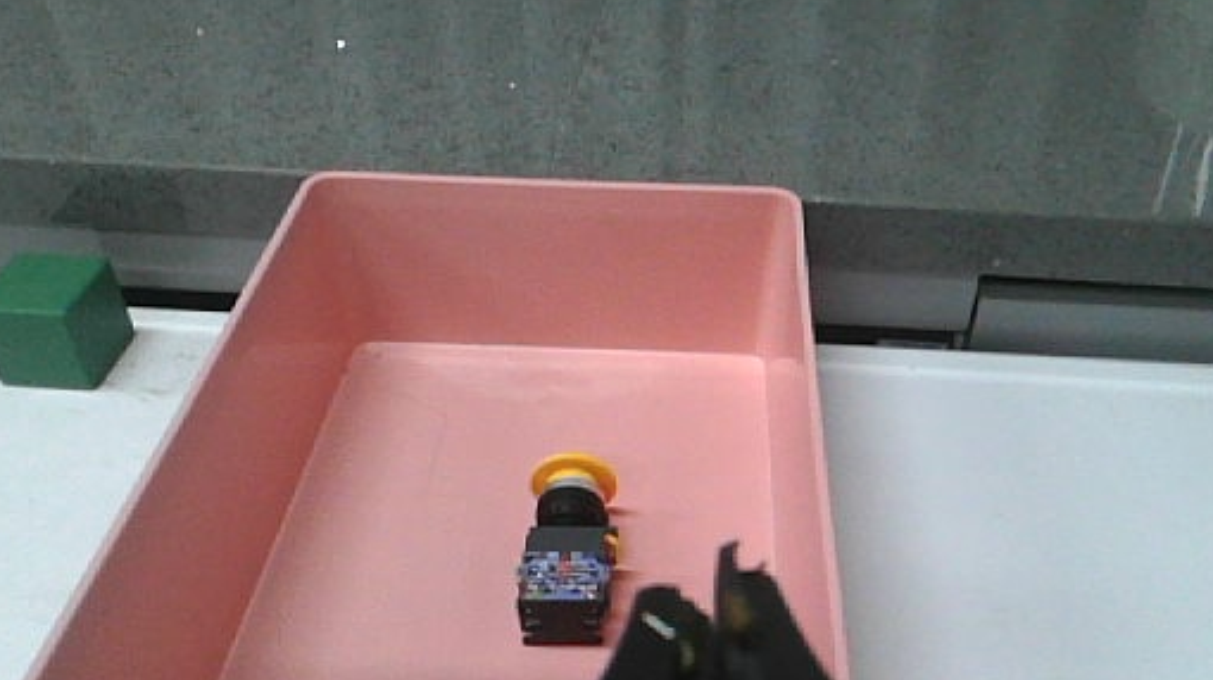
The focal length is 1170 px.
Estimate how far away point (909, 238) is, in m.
0.593
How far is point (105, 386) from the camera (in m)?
0.591
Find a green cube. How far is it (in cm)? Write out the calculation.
Position in the image: (53, 319)
Edge pixels: (51, 255), (51, 386)
Size in pixels = 386 - 255 = 131 px
True size ≈ 6.5 cm
Distance from the camera = focal length × true size / size in pixels = 1170 × 6.5 / 131 = 58.1 cm
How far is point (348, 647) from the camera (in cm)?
46.9
